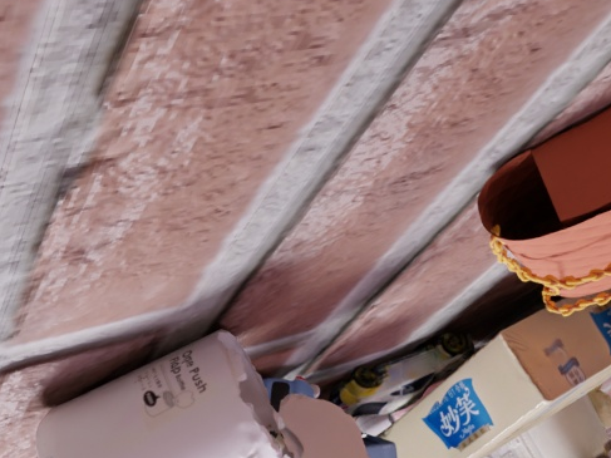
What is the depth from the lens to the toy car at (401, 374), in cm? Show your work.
Edge pixels: (330, 399), (473, 344)
True size parallel to the image plane ~ 10.3 cm
Apparent size = sqrt((473 - 330)**2 + (399 - 344)**2) = 153 px
Focal length ~ 1150 px
Distance = focal length * true size / apparent size = 1150 * 10.3 / 153 = 77.4 cm
